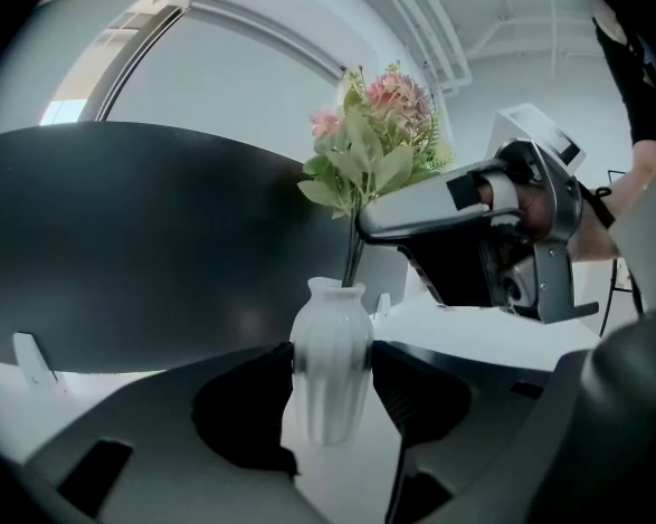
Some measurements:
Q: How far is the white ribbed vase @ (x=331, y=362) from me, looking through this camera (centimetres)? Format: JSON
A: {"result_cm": 8.3}
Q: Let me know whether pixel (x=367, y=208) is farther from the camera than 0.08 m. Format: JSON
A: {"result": true}
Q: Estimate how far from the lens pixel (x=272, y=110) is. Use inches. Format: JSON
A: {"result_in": 7.6}
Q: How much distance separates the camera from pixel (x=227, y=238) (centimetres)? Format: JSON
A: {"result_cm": 14.3}
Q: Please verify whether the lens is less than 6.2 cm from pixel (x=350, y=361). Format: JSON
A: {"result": false}
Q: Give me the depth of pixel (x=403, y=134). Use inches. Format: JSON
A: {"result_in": 3.9}
